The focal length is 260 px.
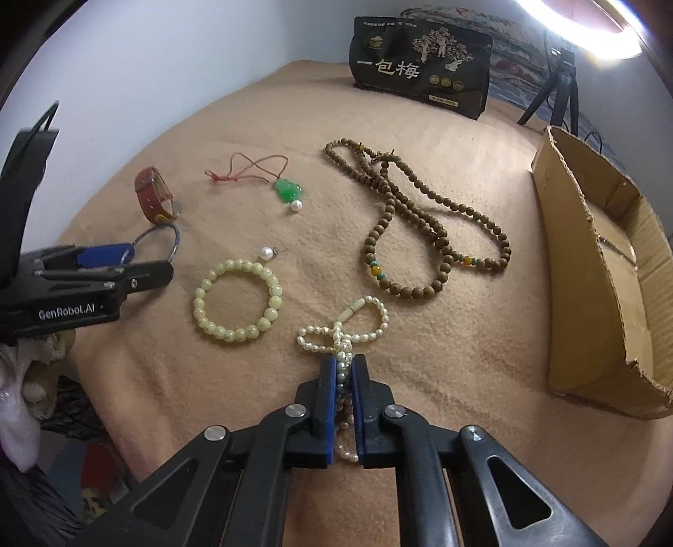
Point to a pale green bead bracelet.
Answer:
(237, 301)

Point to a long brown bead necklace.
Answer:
(420,223)

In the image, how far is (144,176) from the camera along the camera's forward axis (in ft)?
0.525

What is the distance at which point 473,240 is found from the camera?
16.3cm

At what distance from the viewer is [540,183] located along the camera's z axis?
176mm

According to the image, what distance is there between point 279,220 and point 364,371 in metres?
0.131

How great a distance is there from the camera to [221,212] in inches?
7.73

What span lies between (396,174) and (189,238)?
183 millimetres

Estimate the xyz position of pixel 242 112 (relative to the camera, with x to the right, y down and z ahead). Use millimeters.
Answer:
(-154, -287, 320)

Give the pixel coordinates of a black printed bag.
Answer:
(420, 63)

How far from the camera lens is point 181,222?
19.7 centimetres

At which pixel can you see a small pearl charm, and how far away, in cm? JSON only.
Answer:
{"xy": [267, 253], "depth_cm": 16.5}

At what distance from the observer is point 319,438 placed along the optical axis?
0.068 m

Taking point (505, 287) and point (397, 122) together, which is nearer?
point (505, 287)

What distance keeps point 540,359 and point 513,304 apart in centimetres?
4.0

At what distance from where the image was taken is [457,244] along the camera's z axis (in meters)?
0.161

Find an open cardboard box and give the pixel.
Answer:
(605, 269)

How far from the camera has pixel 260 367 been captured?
13.1 cm

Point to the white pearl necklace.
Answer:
(369, 316)

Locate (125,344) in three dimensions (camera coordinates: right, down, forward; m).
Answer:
(-0.157, 0.038, 0.140)

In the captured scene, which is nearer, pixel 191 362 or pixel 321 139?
pixel 191 362

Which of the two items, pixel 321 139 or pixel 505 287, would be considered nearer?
pixel 505 287

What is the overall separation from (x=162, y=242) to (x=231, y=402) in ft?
0.511
